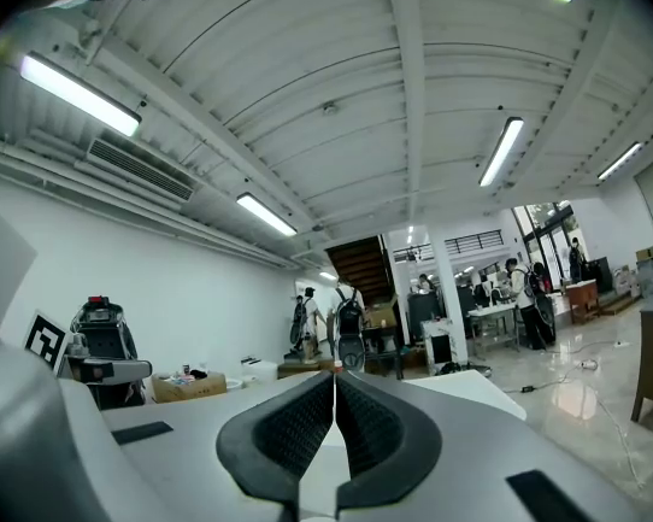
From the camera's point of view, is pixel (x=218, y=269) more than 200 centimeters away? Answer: Yes
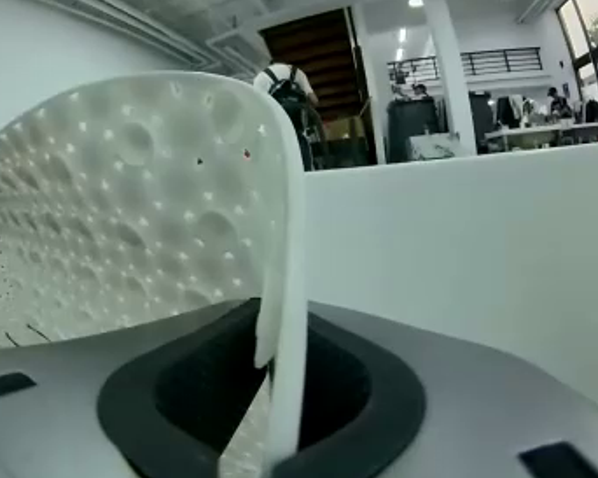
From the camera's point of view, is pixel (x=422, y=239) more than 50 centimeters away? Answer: No
